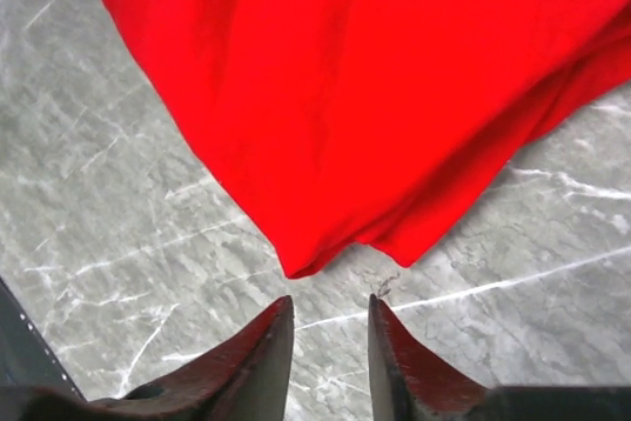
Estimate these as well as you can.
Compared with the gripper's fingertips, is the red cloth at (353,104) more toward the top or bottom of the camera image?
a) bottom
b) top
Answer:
b
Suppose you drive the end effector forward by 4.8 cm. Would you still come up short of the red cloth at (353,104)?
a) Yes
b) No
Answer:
a
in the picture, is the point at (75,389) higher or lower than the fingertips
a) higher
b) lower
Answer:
b
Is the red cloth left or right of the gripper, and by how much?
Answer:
Right by 0.8 cm.
